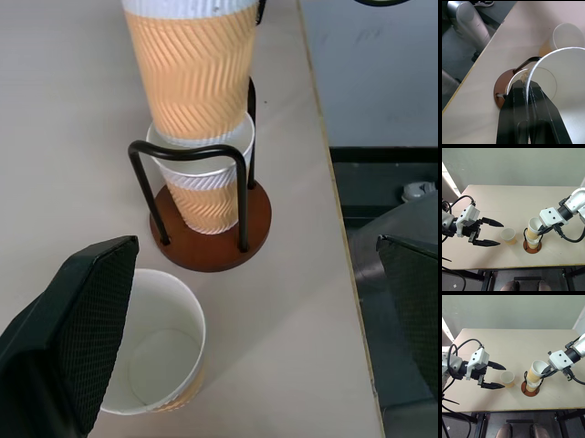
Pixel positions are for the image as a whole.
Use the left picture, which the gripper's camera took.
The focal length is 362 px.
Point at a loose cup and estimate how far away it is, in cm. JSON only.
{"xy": [153, 354], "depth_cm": 25.0}
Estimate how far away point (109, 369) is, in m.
0.08
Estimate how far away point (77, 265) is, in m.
0.08
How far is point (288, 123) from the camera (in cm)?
35.4
